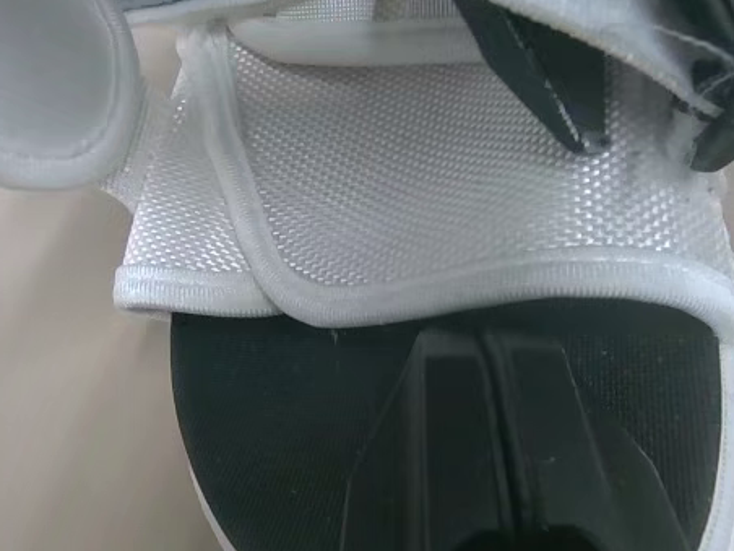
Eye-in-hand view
**depth of the surface at (702, 229)
A) 2 in
B) 3 in**
B

**depth of the black footbed @ (289, 408)
Round it.**
4 in

**depth of the surface at (663, 127)
A) 3 in
B) 7 in**
A

**depth of the surface at (2, 371)
A) 2 in
B) 10 in
C) 4 in
D) 6 in**
D

**depth of the surface at (603, 301)
A) 3 in
B) 6 in**
A

